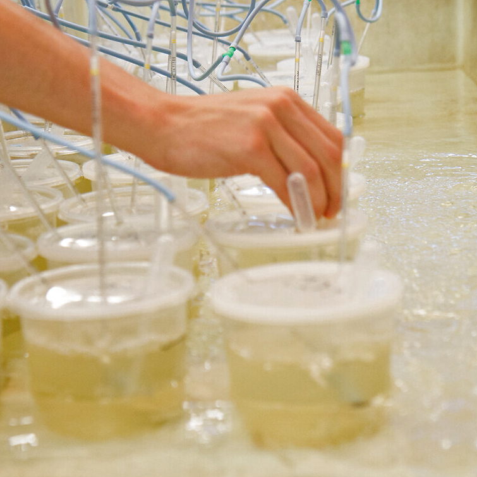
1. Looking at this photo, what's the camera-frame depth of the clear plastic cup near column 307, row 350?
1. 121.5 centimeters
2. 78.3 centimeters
2
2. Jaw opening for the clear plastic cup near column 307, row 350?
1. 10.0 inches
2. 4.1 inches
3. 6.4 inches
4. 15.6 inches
2
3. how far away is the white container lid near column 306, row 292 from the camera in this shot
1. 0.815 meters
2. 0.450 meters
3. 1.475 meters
1
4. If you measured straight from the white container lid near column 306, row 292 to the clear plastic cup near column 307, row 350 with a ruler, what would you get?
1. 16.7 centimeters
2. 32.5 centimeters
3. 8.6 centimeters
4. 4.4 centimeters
4
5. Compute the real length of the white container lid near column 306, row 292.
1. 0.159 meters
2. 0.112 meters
2
